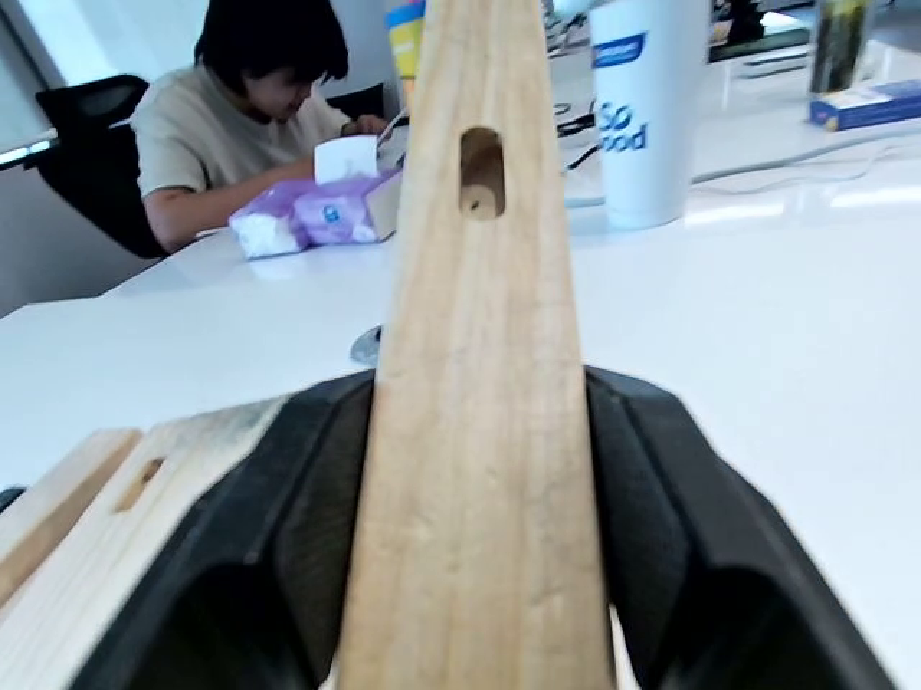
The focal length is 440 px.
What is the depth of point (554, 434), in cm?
7.9
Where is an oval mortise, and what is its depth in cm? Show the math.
Position in the image: (482, 216)
Opposite edges: (461, 173), (502, 173)
Size in the image = 502 - 461 = 41 px
Physical size ≈ 1.0 cm
Distance = focal length × physical size / size in the image = 440 × 1.0 / 41 = 10.7 cm
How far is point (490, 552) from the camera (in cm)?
7.1
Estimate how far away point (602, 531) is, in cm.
7.3
